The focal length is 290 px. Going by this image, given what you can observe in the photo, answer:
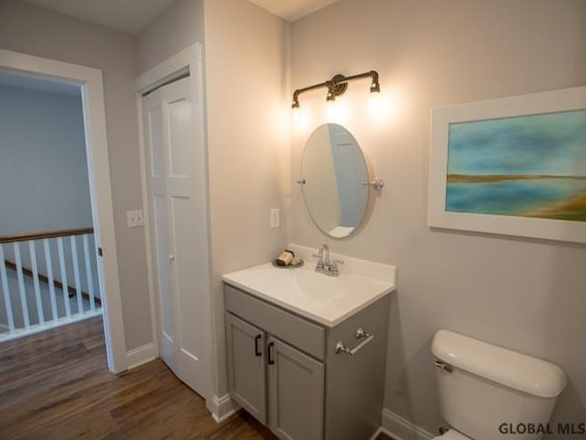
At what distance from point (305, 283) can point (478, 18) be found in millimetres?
1530

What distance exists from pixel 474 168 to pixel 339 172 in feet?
2.37

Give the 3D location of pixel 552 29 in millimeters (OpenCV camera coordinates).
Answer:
(968, -710, 1058)

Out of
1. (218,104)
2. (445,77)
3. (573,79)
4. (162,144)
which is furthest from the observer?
(162,144)

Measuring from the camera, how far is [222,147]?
1.66 m

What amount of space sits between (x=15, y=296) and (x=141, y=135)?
2.98m

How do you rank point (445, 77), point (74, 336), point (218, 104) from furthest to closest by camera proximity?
point (74, 336) > point (218, 104) > point (445, 77)

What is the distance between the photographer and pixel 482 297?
4.25 ft

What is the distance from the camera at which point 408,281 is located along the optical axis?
1532mm

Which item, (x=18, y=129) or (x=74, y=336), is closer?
(x=74, y=336)

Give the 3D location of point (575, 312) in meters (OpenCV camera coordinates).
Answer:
(1.09, 0.36, 1.09)

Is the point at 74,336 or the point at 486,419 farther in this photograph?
the point at 74,336

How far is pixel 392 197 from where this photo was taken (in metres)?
1.55

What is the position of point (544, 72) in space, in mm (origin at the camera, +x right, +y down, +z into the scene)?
(962, -563, 1086)

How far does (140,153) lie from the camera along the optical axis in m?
2.23

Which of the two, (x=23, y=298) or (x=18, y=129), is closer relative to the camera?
(x=23, y=298)

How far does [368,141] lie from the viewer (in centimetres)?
162

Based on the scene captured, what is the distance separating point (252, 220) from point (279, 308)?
65cm

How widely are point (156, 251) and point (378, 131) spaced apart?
6.03 ft

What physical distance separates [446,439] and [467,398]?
0.19 meters

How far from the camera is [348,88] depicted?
5.51 ft

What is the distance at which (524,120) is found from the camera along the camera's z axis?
112 cm

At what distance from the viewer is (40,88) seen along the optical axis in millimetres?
3331
